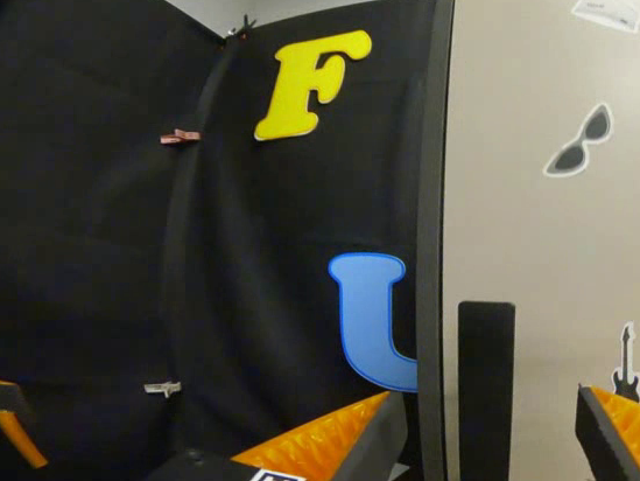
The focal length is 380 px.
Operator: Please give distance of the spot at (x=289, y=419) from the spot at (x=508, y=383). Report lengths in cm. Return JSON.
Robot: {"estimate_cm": 72.4}
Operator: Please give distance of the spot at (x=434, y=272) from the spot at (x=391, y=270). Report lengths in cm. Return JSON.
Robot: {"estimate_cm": 44.6}
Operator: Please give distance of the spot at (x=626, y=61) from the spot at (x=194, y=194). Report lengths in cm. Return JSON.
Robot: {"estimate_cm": 94.6}
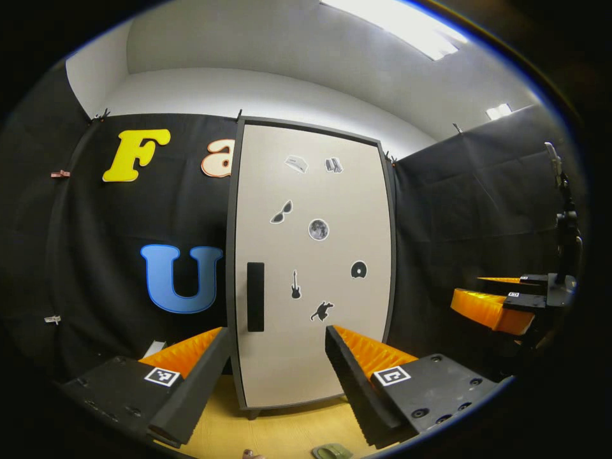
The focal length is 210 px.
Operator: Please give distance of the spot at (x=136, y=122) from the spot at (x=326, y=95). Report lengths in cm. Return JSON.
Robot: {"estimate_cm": 157.6}
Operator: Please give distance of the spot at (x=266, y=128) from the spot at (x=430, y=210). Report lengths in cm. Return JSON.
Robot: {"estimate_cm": 96.7}
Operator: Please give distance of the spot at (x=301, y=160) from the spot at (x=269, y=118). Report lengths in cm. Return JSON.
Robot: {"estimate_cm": 15.7}
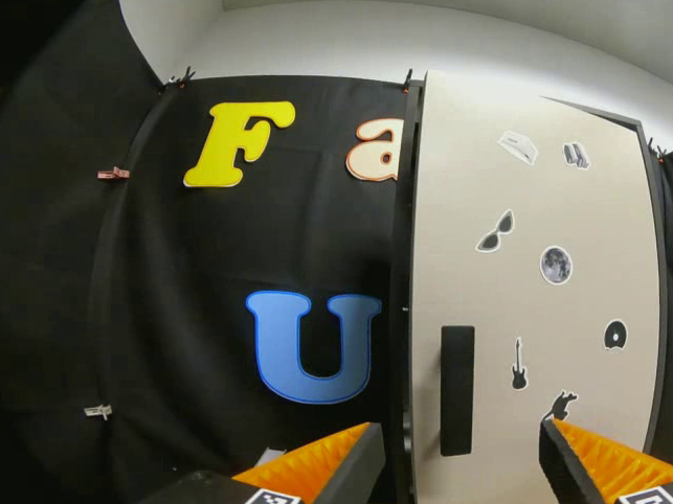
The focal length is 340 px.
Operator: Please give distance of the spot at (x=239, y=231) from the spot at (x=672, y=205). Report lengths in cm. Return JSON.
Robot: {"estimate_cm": 141.3}
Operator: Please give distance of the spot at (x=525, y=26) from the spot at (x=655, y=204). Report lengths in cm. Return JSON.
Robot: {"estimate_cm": 179.4}
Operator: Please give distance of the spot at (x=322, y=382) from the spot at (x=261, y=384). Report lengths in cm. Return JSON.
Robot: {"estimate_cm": 15.6}
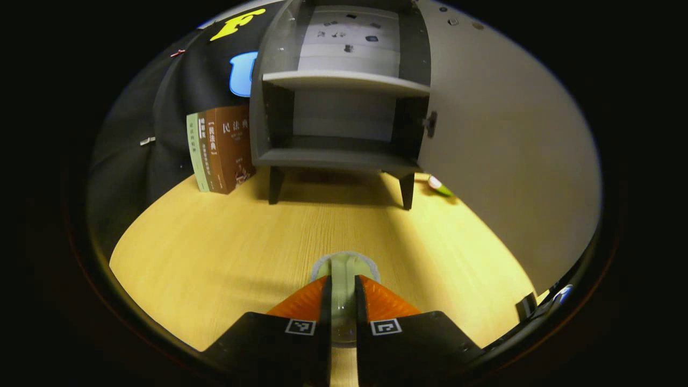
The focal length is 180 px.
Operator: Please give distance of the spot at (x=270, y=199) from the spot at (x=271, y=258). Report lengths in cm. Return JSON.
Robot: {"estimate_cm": 17.4}
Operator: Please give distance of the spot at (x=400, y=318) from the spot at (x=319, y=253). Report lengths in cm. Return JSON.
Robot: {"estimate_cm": 21.4}
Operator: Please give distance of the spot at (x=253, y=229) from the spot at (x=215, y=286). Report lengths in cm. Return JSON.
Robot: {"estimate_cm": 15.1}
